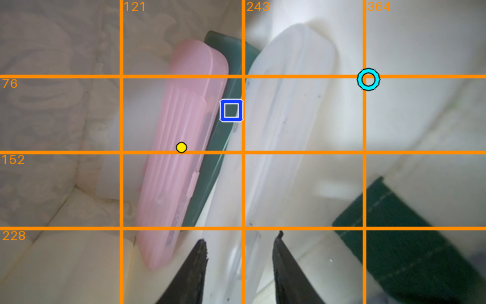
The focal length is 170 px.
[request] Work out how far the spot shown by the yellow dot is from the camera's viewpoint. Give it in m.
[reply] 0.164m
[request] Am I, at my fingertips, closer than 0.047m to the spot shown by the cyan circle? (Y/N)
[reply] N
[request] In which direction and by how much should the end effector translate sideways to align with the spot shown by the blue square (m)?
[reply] Left: 0.009m
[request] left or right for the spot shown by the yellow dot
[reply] Left
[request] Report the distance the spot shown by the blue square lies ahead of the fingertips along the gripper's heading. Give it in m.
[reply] 0.095m
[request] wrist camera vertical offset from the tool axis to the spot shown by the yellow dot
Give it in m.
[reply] Up: 0.017m
